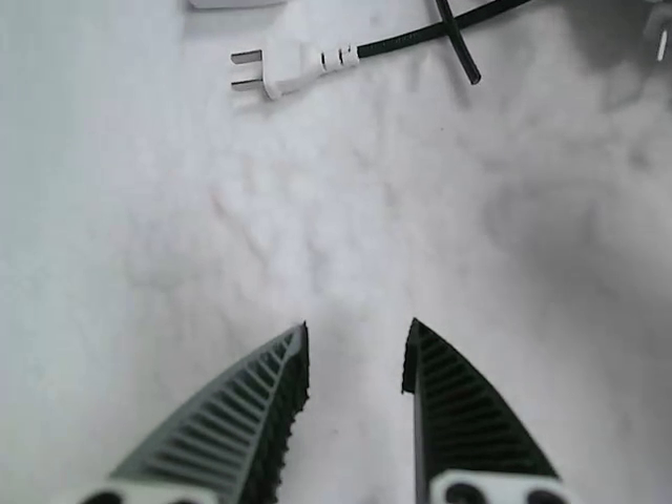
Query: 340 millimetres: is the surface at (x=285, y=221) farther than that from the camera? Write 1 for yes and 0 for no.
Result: 0
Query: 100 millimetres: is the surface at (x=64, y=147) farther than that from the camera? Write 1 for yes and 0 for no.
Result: 1
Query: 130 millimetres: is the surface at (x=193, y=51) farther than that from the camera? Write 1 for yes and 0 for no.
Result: 1
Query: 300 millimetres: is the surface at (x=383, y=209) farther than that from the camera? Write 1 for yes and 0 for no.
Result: 0
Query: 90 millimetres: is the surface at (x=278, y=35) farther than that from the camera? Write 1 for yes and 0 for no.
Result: 1
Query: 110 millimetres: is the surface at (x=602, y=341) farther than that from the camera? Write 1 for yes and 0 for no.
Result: 1
